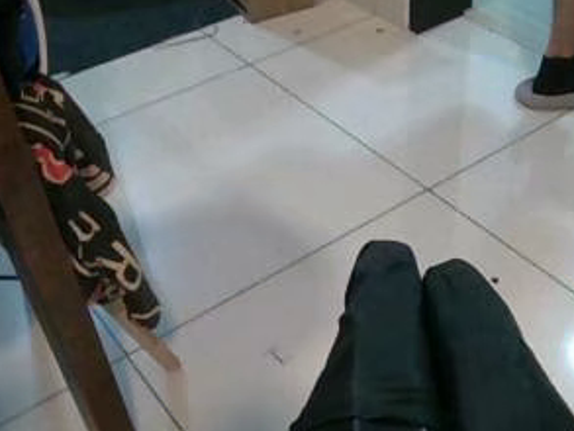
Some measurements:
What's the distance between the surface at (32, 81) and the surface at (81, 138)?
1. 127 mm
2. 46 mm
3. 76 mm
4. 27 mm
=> 3. 76 mm
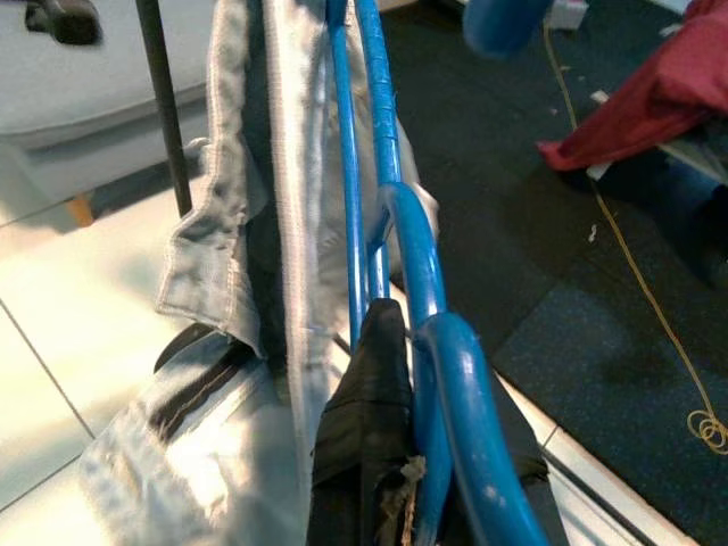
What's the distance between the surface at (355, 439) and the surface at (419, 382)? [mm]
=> 12 mm
